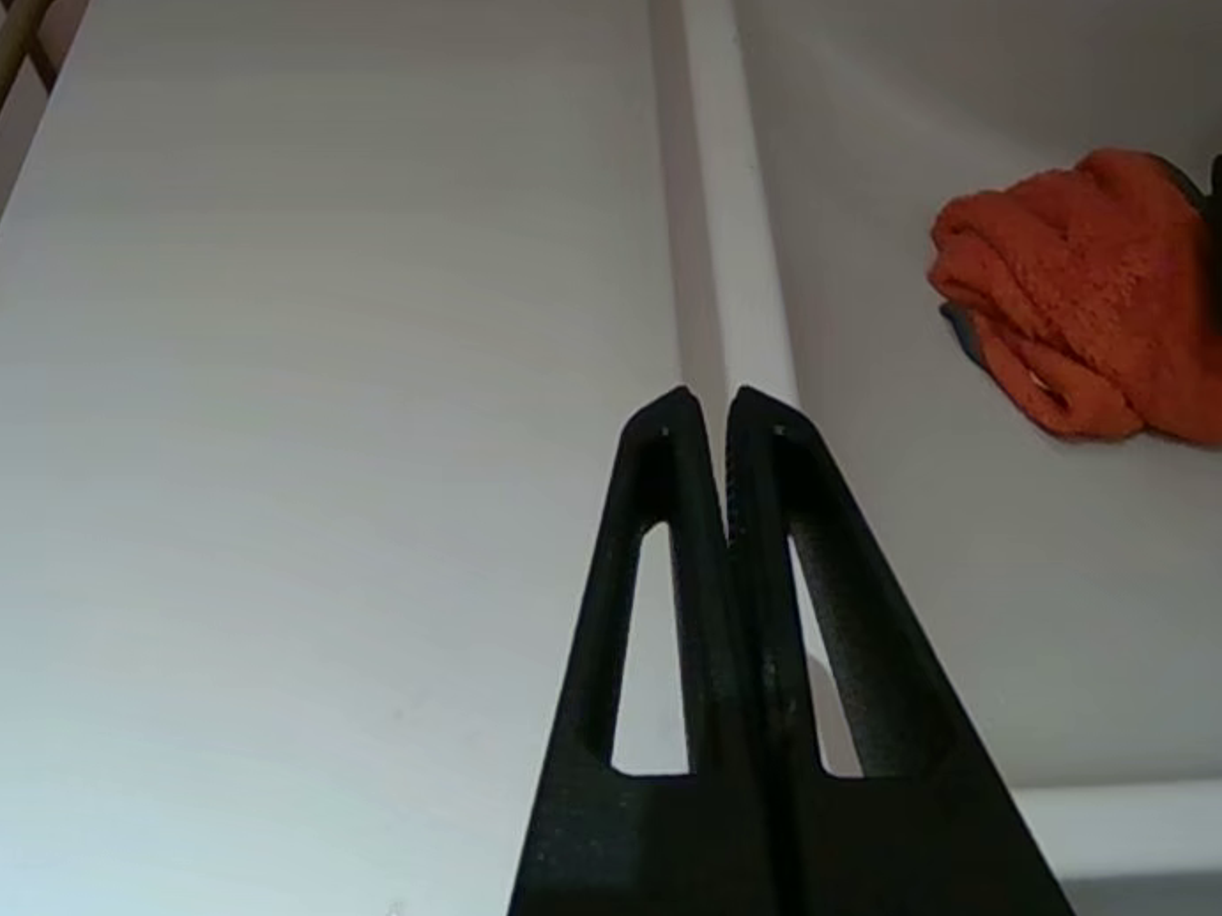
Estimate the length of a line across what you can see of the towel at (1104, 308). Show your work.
True size ≈ 10.6 cm
Opposite edges: (1020, 182), (1194, 442)
Size in pixels = √((1194 - 1020)² + (442 - 182)²) = 313 px
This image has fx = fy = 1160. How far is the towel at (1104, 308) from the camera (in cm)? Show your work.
Distance from the camera = focal length · true size / size in pixels = 1160 · 10.6 / 313 = 39.3 cm
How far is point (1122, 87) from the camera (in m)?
0.449
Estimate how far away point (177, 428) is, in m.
0.347
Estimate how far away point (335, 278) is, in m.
0.384
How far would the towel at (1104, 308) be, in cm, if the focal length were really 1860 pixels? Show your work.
Distance from the camera = focal length · true size / size in pixels = 1860 · 10.6 / 313 = 63.0 cm
